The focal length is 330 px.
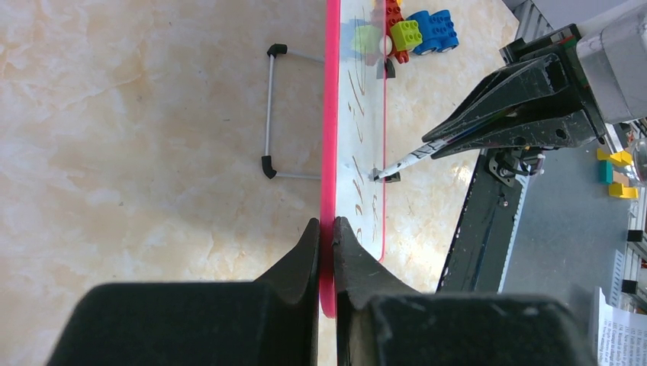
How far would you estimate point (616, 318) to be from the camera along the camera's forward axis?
660 mm

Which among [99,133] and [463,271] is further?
[463,271]

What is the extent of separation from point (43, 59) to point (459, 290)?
1.821 feet

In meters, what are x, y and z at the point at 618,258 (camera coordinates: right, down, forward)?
(0.657, 0.171, 0.739)

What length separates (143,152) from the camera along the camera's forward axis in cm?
30.8

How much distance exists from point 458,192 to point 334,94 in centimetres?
42.2

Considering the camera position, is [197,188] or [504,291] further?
[504,291]

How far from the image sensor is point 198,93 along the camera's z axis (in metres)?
0.338

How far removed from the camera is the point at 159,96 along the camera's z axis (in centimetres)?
32.1

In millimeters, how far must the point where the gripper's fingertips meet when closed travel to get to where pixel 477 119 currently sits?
164

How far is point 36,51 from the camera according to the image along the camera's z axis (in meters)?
0.278

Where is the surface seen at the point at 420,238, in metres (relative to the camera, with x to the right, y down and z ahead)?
(0.130, 0.078, 0.466)

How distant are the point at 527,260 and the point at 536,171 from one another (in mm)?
167

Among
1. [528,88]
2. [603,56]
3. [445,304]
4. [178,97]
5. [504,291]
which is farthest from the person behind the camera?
[504,291]

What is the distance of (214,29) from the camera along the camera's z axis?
1.158 ft

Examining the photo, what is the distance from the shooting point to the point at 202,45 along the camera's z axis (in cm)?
34.5

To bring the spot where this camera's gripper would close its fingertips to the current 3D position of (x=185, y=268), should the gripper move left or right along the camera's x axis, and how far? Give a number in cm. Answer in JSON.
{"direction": "left", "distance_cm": 13.8}

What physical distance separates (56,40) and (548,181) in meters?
0.765

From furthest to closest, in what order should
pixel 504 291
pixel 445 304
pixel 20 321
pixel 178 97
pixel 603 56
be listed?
pixel 504 291
pixel 178 97
pixel 20 321
pixel 603 56
pixel 445 304

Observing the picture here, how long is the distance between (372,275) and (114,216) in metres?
0.291

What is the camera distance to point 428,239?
47.2 centimetres

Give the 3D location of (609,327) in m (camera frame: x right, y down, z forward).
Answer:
(0.564, 0.291, 0.656)

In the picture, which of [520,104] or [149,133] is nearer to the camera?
[520,104]

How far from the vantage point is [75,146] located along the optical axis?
11.18 inches

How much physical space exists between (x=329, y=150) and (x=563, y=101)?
0.526 feet

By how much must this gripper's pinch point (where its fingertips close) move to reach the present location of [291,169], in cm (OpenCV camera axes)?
(-4.4, -3.5, 23.1)

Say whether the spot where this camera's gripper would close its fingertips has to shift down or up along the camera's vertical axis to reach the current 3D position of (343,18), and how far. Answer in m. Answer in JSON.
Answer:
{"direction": "up", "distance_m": 0.100}
